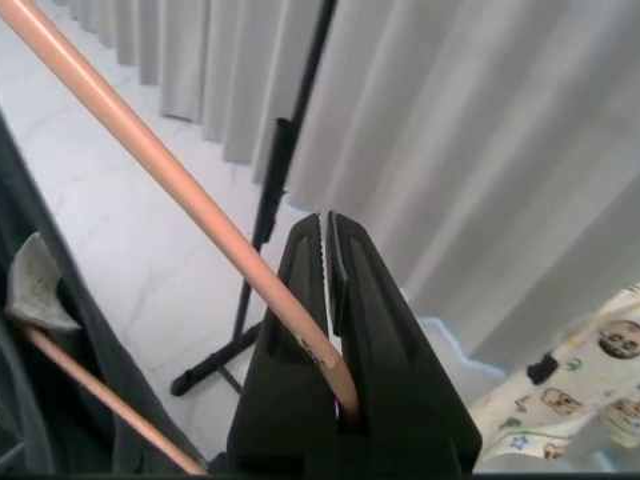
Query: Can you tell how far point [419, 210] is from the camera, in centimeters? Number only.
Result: 135.9
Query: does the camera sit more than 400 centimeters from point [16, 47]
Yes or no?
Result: no
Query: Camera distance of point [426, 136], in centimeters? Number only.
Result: 125.8
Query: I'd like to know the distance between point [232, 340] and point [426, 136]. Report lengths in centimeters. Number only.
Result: 80.5
